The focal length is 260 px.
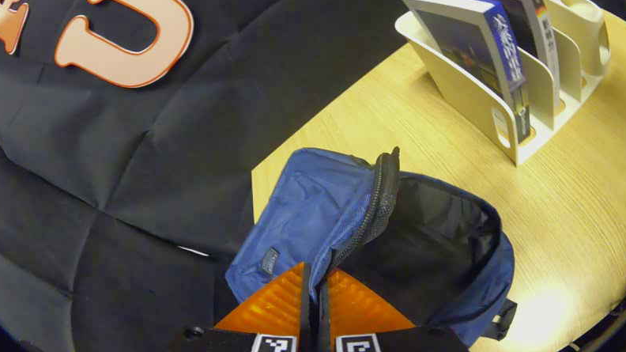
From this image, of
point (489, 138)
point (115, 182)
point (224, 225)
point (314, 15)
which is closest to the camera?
point (489, 138)

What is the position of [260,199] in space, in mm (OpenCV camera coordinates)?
(-144, 75, 676)

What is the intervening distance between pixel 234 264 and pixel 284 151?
397 mm

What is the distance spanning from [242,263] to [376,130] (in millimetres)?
392

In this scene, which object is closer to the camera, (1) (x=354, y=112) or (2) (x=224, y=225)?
(1) (x=354, y=112)

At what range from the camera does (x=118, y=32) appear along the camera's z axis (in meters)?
0.307

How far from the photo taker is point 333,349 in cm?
6.6

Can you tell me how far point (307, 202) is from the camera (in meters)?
0.403

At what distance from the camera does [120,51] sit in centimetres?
34.5

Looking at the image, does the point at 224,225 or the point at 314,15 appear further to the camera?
the point at 224,225

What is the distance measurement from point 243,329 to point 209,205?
0.718 metres

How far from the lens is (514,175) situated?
275 millimetres

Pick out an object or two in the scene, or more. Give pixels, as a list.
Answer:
- counter (592, 204)

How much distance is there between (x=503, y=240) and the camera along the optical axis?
22.2 centimetres

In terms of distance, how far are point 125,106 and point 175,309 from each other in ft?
1.977

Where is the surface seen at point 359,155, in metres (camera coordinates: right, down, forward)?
(0.095, -0.047, 0.508)

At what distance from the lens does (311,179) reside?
0.416 metres

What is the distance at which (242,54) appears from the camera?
1.513 ft
